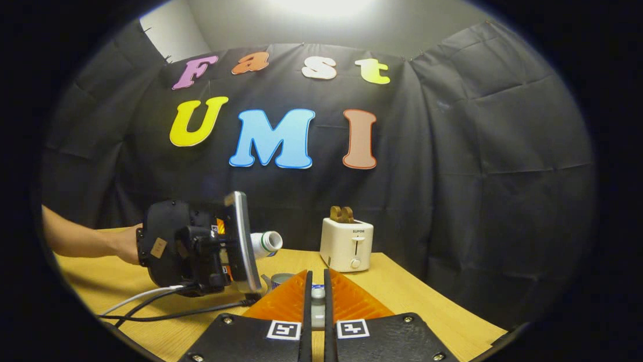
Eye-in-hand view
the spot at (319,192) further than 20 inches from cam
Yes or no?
yes

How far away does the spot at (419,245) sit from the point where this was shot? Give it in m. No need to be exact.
Its depth is about 0.62 metres.

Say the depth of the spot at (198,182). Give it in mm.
It's roughly 719 millimetres from the lens.

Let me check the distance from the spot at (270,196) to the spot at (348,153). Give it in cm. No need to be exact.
About 39 centimetres.

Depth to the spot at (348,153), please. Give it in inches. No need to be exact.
Somewhere near 31 inches.

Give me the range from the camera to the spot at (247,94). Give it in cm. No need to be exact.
Maybe 80 centimetres.

